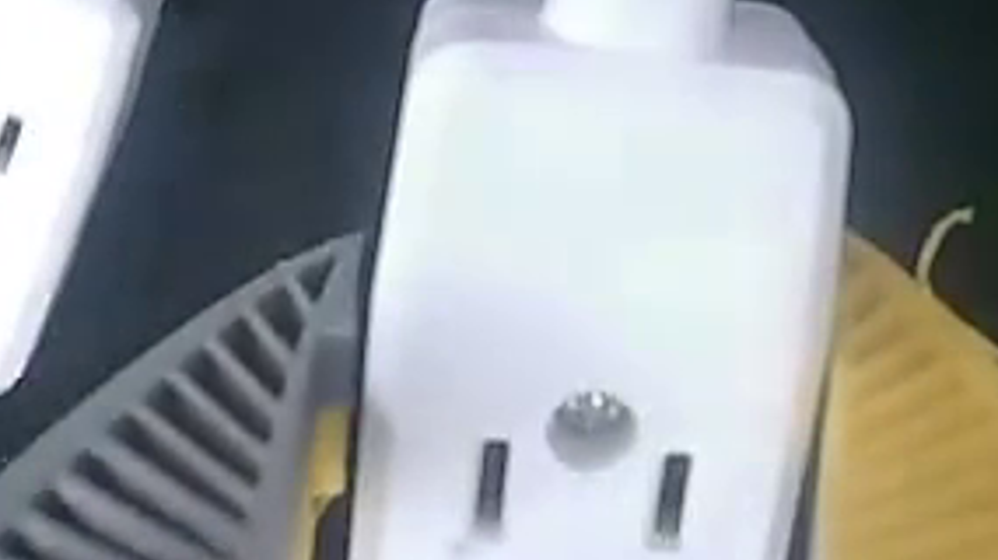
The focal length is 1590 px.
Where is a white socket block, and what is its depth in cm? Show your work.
Position in the image: (618, 176)
Endpoints: (371, 288), (826, 345)
Size in pixels = sqrt((826 - 371)**2 + (345 - 288)**2) = 459 px
True size ~ 3.3 cm
Depth = focal length * true size / size in pixels = 1590 * 3.3 / 459 = 11.4 cm
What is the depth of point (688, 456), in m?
0.115
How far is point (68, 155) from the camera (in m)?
0.153
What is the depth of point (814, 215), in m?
0.112
